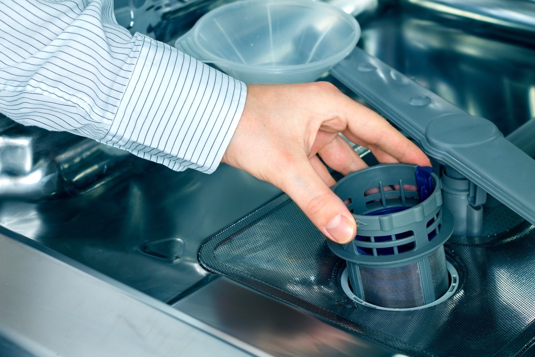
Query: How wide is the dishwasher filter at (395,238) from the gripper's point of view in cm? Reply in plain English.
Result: 8 cm wide.
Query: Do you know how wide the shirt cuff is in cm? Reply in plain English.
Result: Somewhere near 7 cm.
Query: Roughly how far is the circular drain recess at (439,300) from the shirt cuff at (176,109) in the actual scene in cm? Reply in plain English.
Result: approx 21 cm
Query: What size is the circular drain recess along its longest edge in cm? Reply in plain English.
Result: I'd guess 8 cm.
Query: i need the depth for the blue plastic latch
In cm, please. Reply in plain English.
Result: 56 cm or so.
